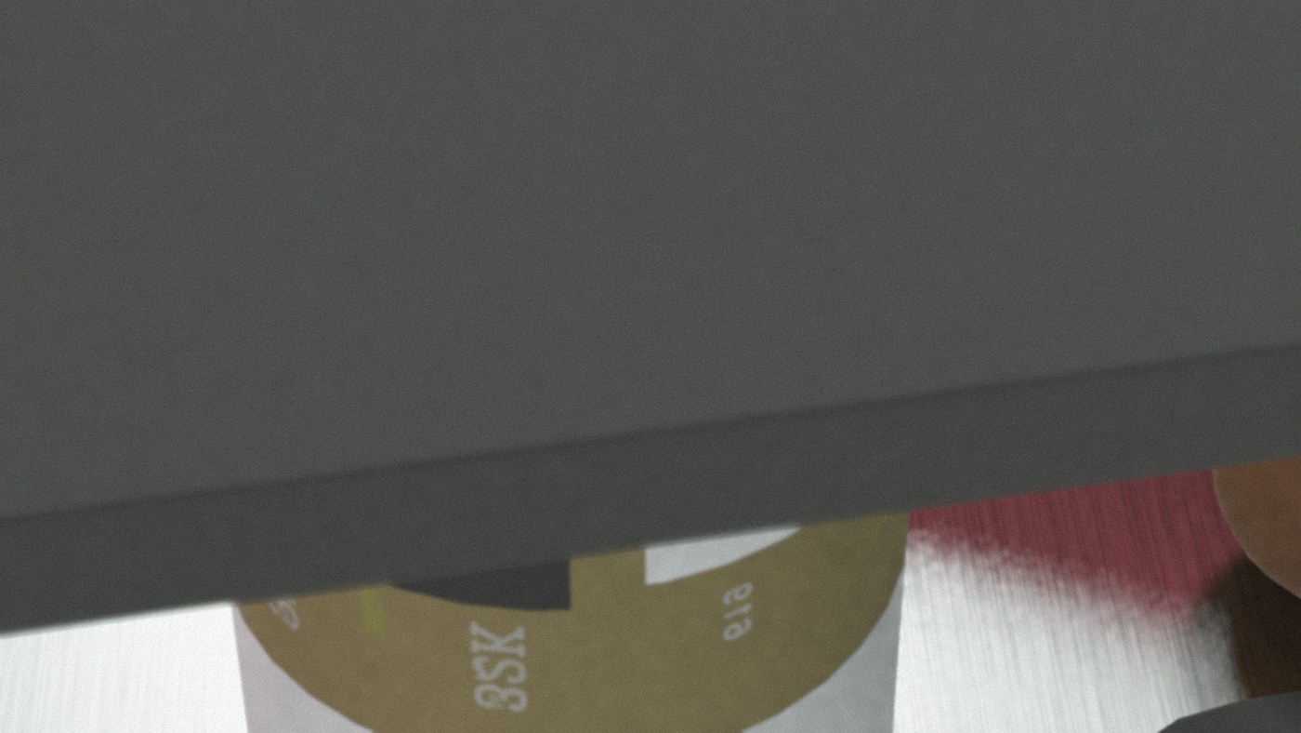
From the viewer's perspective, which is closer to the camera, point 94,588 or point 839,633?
point 94,588

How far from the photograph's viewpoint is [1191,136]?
19.4cm

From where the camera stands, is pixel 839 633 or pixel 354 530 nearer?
pixel 354 530

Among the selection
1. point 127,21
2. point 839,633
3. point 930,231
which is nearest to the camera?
point 127,21

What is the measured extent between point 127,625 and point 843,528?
11.4 centimetres

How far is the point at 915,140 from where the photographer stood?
0.622ft

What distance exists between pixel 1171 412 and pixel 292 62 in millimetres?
67

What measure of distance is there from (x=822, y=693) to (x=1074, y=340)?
0.134 meters

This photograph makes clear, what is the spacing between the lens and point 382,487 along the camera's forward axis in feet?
0.658

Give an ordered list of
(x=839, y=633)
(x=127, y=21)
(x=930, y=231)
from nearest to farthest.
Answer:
(x=127, y=21) → (x=930, y=231) → (x=839, y=633)

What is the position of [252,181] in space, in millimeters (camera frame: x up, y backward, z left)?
(11, -182, 23)

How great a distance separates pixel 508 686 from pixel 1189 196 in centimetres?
13.4

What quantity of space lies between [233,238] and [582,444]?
0.095 feet

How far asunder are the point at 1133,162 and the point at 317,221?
1.97 inches

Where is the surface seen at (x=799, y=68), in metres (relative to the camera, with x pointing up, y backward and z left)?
(0.017, -0.184, -0.009)

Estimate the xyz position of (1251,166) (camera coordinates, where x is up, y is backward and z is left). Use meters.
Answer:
(0.012, -0.196, -0.037)

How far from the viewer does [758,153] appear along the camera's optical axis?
0.188 meters

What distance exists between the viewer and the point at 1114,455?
21.2cm

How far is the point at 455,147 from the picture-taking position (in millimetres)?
183

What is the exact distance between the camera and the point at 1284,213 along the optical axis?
0.199 m

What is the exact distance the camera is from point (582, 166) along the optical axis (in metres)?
0.186

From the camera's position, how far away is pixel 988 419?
0.679ft
